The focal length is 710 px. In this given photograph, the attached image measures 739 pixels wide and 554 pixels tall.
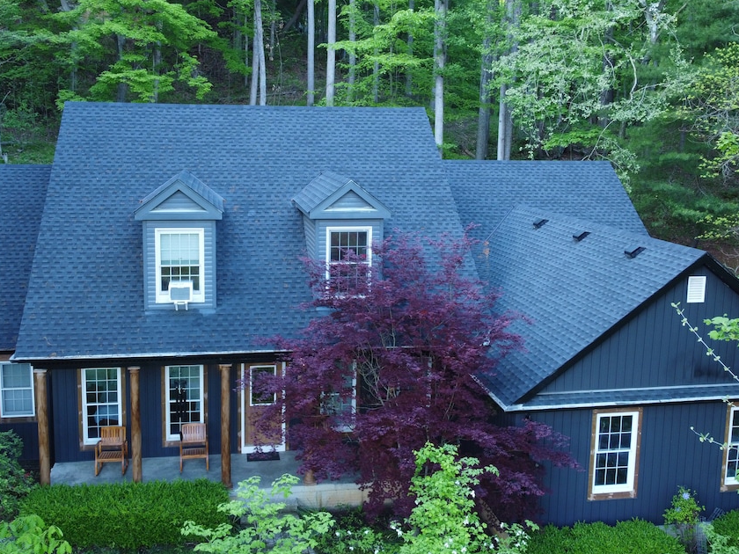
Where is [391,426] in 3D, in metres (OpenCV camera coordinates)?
(0.33, 2.27, 10.81)

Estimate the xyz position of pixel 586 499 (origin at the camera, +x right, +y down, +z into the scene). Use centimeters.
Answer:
(385, 396, 1280)

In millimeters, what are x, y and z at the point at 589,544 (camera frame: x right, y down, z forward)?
(3565, 4335, 11702)

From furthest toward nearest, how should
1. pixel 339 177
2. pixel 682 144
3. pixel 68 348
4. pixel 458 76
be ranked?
pixel 458 76, pixel 682 144, pixel 339 177, pixel 68 348

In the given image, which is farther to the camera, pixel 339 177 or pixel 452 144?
pixel 452 144

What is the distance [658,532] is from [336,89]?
2421cm

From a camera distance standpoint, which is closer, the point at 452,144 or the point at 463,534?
the point at 463,534

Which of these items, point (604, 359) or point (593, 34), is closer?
point (604, 359)

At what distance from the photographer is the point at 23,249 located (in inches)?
627

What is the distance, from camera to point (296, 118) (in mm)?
17892

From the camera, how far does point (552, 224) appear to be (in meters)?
17.1

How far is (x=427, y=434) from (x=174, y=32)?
24.1 m

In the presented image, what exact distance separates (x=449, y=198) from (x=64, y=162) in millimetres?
8897

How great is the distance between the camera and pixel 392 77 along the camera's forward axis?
32323mm

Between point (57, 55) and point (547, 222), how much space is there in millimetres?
22698

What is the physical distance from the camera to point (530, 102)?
27.6 m

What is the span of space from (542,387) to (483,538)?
3631mm

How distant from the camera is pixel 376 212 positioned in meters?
14.7

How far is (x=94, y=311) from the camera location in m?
13.9

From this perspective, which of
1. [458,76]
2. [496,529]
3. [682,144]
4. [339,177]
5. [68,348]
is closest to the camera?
[496,529]

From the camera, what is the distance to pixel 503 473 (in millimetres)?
10909

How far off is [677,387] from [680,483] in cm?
187

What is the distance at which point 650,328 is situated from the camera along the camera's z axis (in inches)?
494
